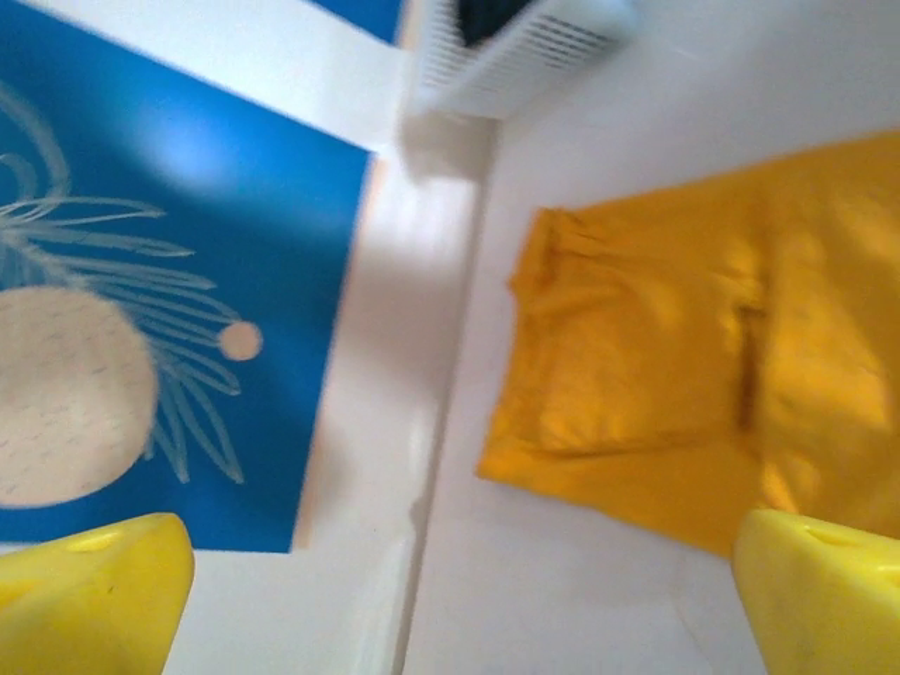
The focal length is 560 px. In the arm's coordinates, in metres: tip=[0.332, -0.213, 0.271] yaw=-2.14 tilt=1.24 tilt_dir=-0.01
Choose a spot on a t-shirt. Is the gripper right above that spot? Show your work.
T-shirt: pixel (675, 366)
Where the gripper would land: right of the image
Offset right in the image ≈ -0.111 m
Offset up in the image ≈ 0.133 m
Image right, in the arm's axes = (cos(yaw), sin(yaw)) = (cos(-2.14), sin(-2.14)) = (-0.539, -0.842)
Image up, in the arm's axes = (-sin(yaw), cos(yaw)) = (0.842, -0.539)
Move = offset right × image right + offset up × image up = -0.111 × (-0.539, -0.842) + 0.133 × (0.842, -0.539) = (0.172, 0.022) m
New position = tip + move = (0.332, -0.213) + (0.172, 0.022) = (0.504, -0.191) m
Length of the move = √(0.172² + 0.022²) = 0.173 m
Lined up (within 0.02 m)? 0.173 ≥ 0.02, so no
